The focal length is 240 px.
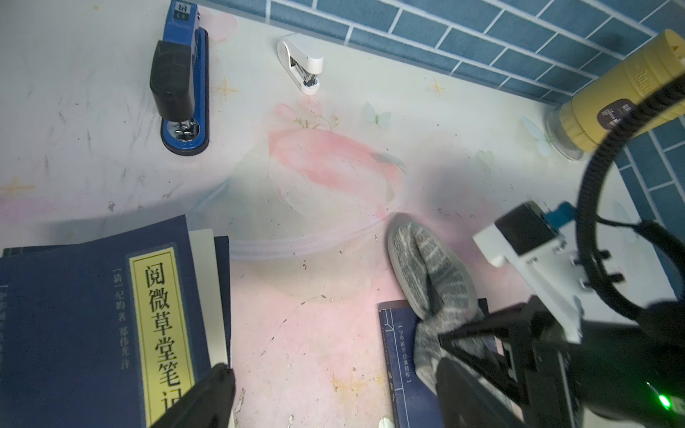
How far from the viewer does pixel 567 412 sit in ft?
0.45

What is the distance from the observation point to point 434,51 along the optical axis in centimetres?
41.2

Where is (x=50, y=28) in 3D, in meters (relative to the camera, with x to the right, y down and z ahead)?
(-0.276, -0.183, 0.234)

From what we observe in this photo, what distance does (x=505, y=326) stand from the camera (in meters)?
0.19

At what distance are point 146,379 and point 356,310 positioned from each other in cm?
16.8

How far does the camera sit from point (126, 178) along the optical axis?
0.22m

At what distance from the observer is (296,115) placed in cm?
29.0

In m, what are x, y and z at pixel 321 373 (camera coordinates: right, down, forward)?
(-0.012, 0.123, 0.217)

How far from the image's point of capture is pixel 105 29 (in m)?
0.25

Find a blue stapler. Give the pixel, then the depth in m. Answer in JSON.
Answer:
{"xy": [181, 85], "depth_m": 0.193}

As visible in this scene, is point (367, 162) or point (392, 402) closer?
point (392, 402)

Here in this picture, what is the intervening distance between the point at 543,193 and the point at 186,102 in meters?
0.51

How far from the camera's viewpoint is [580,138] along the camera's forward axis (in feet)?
1.37

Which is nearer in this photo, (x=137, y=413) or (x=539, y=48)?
(x=137, y=413)

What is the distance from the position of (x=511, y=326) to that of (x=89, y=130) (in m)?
0.39

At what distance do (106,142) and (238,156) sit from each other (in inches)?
4.41

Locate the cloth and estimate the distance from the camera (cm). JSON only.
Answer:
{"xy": [430, 274], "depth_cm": 25.8}

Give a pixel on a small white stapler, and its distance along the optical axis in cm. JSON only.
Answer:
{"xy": [302, 63], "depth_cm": 27.7}

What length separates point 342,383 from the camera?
8.69 inches

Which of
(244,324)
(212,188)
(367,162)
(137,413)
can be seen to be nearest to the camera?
(137,413)
